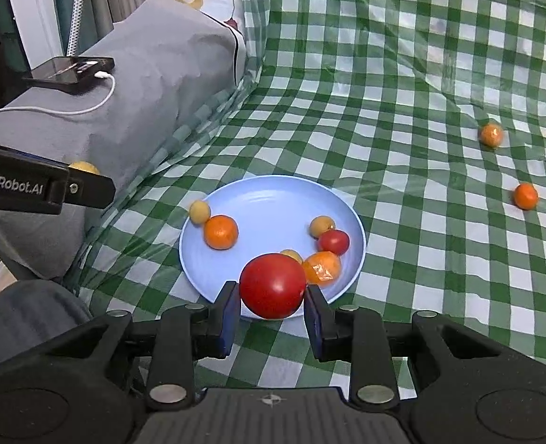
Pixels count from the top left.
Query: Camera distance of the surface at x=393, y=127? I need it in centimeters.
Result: About 55 centimeters
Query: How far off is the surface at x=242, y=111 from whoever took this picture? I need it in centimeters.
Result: About 60 centimeters
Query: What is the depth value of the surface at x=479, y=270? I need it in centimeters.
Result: About 35 centimeters
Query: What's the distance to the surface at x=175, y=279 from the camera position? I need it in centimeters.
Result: About 37 centimeters
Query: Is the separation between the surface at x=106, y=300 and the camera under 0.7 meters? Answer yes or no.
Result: Yes
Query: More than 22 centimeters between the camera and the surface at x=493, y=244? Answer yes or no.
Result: Yes
